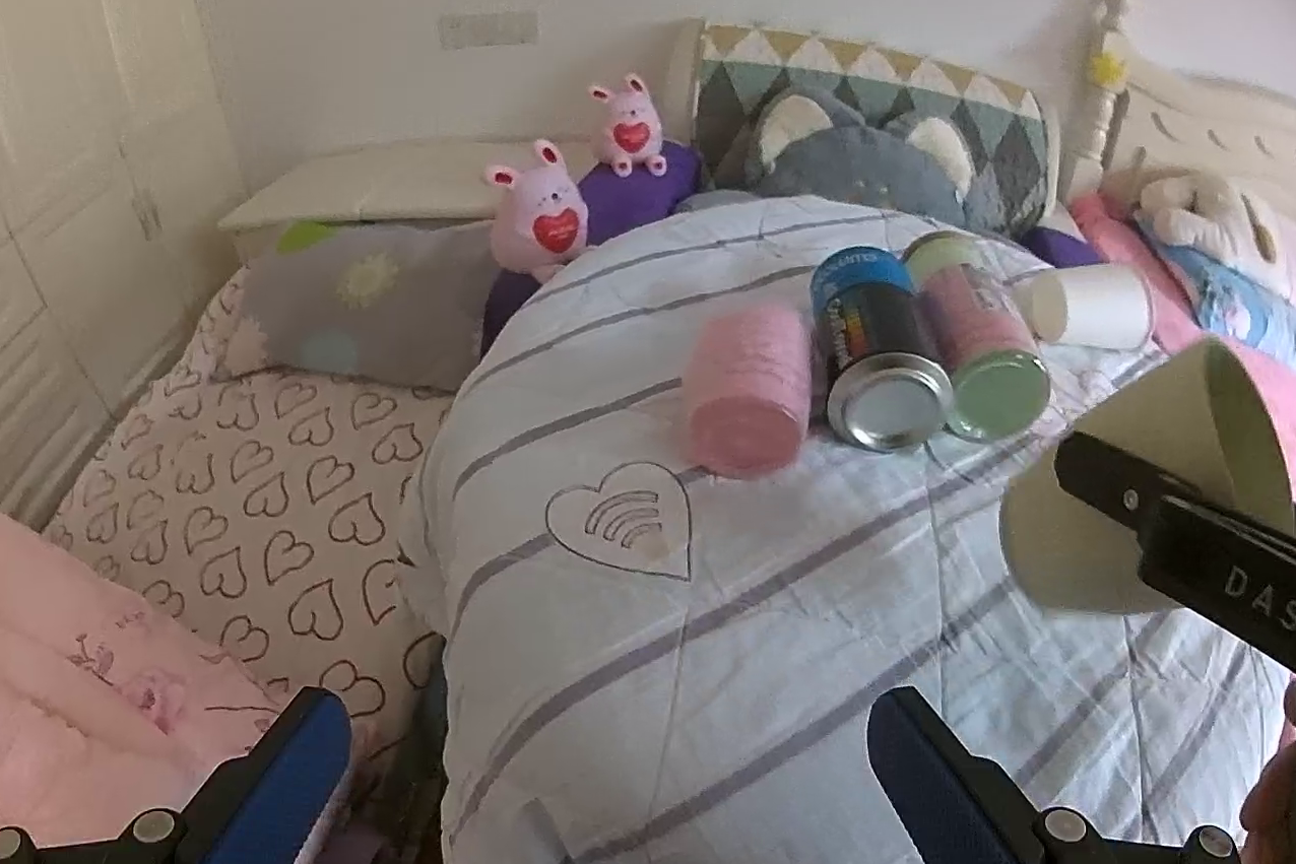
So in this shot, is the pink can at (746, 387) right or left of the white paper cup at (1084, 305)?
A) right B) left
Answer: B
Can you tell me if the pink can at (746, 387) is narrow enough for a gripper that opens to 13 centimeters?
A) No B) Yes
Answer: B
